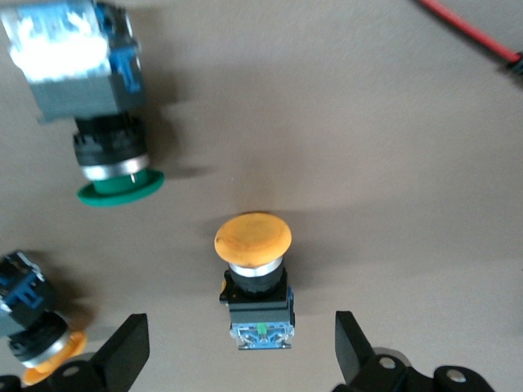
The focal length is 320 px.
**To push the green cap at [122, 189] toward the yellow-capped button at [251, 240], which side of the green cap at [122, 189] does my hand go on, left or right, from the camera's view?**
Left.

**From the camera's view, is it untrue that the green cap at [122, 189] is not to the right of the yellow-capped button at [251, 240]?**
No.

